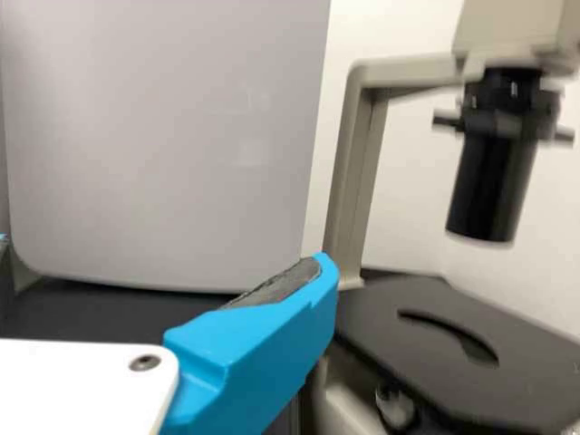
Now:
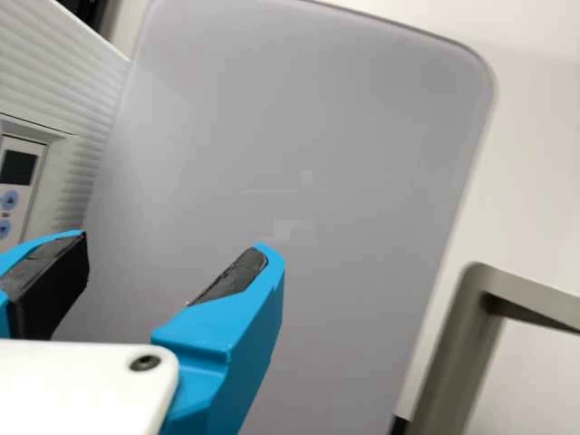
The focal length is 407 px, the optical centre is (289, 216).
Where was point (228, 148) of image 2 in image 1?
out of view
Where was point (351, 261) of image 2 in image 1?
[245, 74]
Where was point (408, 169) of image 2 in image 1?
out of view
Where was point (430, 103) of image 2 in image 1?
out of view
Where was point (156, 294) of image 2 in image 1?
[83, 141]
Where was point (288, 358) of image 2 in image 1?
[212, 172]
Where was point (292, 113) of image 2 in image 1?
out of view
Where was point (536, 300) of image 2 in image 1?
[396, 73]
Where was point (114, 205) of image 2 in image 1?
[21, 65]
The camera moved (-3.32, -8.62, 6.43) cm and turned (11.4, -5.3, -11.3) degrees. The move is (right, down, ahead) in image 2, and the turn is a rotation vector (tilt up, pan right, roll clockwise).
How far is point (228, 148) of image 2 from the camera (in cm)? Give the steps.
Match in image 1: out of view, so can't triangulate
Depth by eye: about 31.1 cm
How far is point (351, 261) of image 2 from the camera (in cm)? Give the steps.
Match in image 1: (245, 74)
Lens distortion: small
Without the rotation = (245, 74) rotated by (-11.4, 5.3, 11.3) degrees = (303, 158)
Shift in y = 158 - 261 = -103 px
Pixels from centre = 158 - 216 = -58 px
Depth = (focal length * move down - pixels from centre * move ahead) / shift = (407 * (-8.62) - (-58) * 6.43) / (-103) = (-3508.34 - (-372.94)) / (-103) = -3135.4 / (-103) = 30.4 cm
